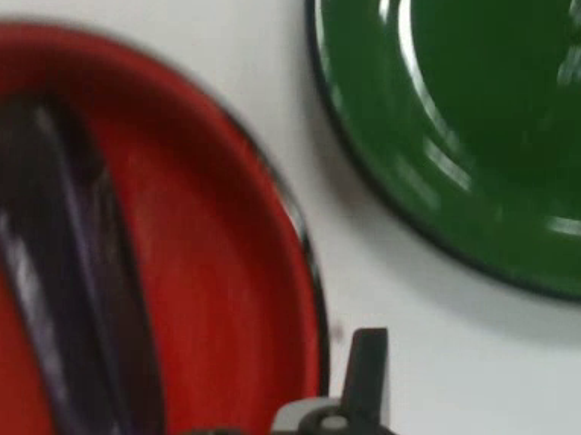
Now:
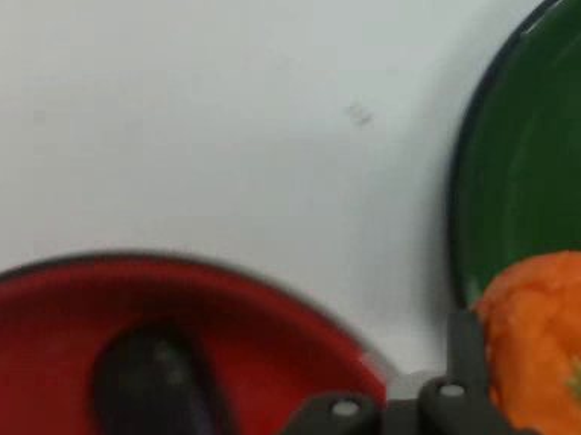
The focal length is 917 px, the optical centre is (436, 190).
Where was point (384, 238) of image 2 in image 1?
[263, 19]
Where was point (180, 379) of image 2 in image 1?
[51, 137]
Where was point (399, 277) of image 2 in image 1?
[278, 56]
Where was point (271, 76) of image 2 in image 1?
out of view
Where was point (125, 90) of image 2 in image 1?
out of view
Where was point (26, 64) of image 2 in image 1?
out of view
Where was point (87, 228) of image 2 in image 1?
out of view
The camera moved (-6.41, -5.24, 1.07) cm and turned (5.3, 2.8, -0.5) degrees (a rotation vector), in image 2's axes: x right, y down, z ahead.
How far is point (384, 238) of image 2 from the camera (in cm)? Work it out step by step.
Match in image 1: (263, 19)
Lens distortion: small
With the camera's turn undone = (263, 19) rotated by (-5.3, -2.8, 0.5) degrees = (220, 103)
Disparity in x = 220 - 384 = -164 px
Pixels from centre = 220 - 436 = -216 px
Depth = (focal length * move right - pixels from centre * move ahead) / disparity = (917 * (-6.41) - (-216) * 1.07) / (-164) = (-5877.97 - (-231.12)) / (-164) = -5646.85 / (-164) = 34.4 cm
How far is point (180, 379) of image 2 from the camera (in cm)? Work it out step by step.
Match in image 1: (51, 137)
Lens distortion: small
With the camera's turn undone = (51, 137) rotated by (-5.3, -2.8, 0.5) degrees = (-2, 218)
Disparity in x = -2 - 180 = -182 px
Pixels from centre = -2 - 436 = -438 px
Depth = (focal length * move right - pixels from centre * move ahead) / disparity = (917 * (-6.41) - (-438) * 1.07) / (-182) = (-5877.97 - (-468.66)) / (-182) = -5409.31 / (-182) = 29.7 cm
